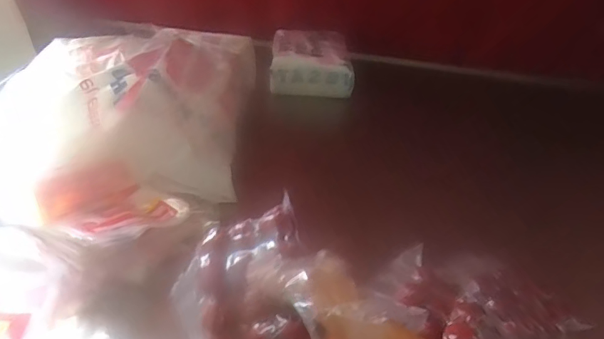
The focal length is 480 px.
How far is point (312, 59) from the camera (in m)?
1.01
